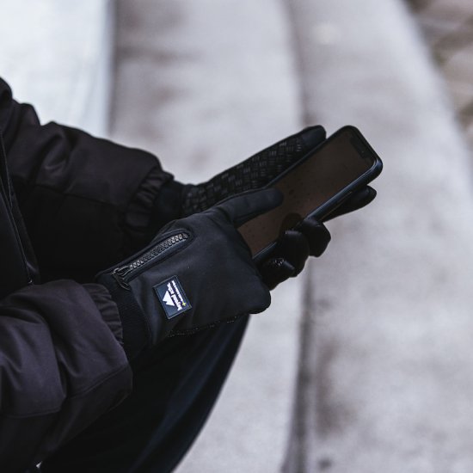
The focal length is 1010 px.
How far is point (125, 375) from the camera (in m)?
0.756
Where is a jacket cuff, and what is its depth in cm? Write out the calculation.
Position in the image: (144, 210)
Opposite edges: (127, 254), (159, 167)
Span in pixels = √((159 − 127)² + (254 − 167)²) = 93 px
Physical span ≈ 8.5 cm
Depth = focal length × physical span ÷ span in pixels = 1010 × 8.5 ÷ 93 = 92.3 cm
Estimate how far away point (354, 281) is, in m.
1.199
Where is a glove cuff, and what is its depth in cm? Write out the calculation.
Position in the image: (129, 319)
Opposite edges: (108, 274), (142, 352)
Span in pixels = √((142 − 108)² + (352 − 274)²) = 85 px
Physical span ≈ 6.5 cm
Depth = focal length × physical span ÷ span in pixels = 1010 × 6.5 ÷ 85 = 77.2 cm
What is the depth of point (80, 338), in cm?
74.5
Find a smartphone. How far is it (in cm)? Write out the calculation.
Position in the image: (314, 187)
Opposite edges: (248, 244), (367, 143)
Span in pixels = √((367 − 248)² + (244 − 143)²) = 156 px
Physical span ≈ 13.7 cm
Depth = focal length × physical span ÷ span in pixels = 1010 × 13.7 ÷ 156 = 88.7 cm
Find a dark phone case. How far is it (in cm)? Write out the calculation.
Position in the image: (339, 195)
Opposite edges: (254, 255), (370, 145)
Span in pixels = √((370 − 254)² + (255 − 145)²) = 160 px
Physical span ≈ 13.6 cm
Depth = focal length × physical span ÷ span in pixels = 1010 × 13.6 ÷ 160 = 85.8 cm
